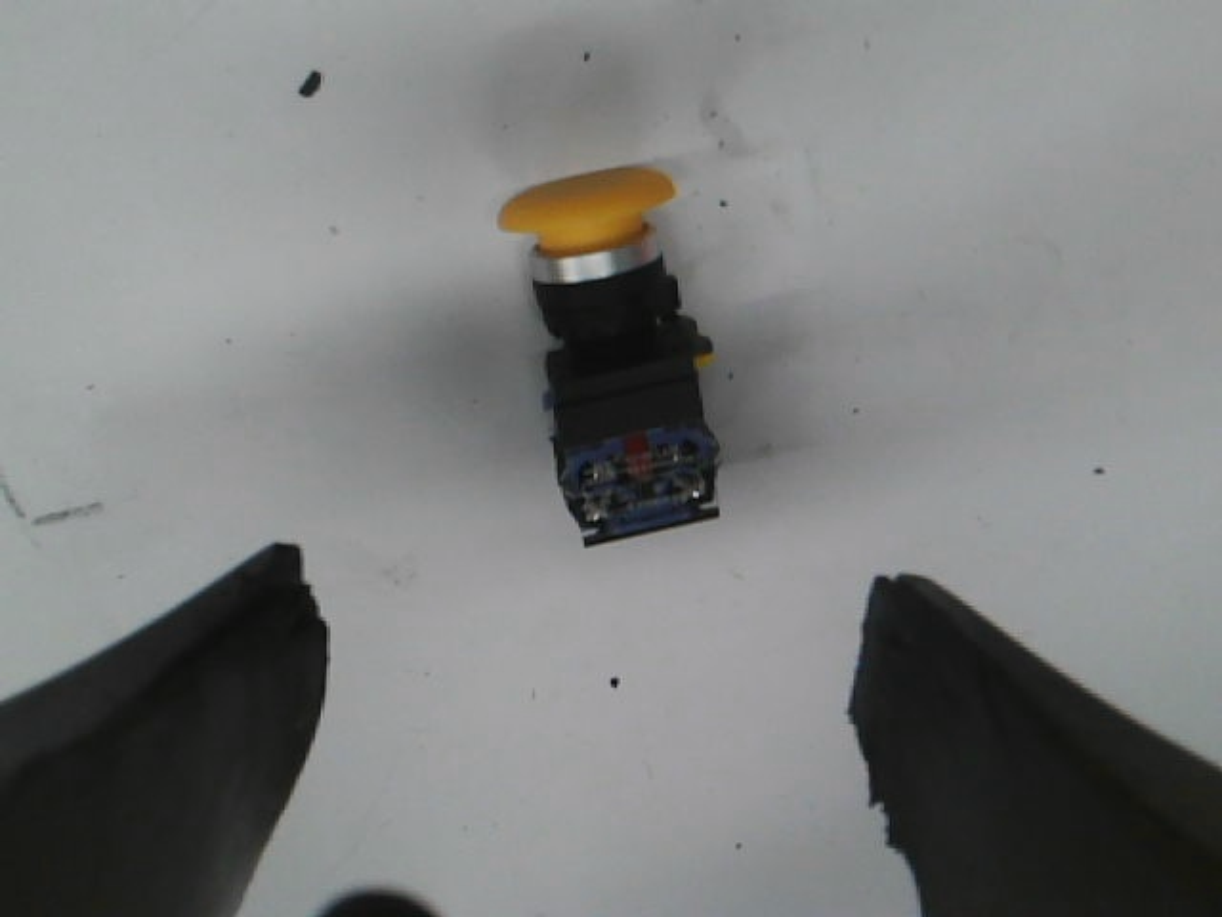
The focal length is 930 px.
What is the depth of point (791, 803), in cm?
26.5
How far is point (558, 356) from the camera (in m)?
0.210
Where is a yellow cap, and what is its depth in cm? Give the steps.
Location: (592, 211)
Edge pixels: (504, 230), (674, 196)
Span in the image = sqrt((674 - 504)^2 + (230 - 196)^2) = 173 px
Real span ≈ 3.6 cm
Depth = focal length * real span / span in the image = 930 * 3.6 / 173 = 19.4 cm
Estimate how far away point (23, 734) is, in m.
0.071
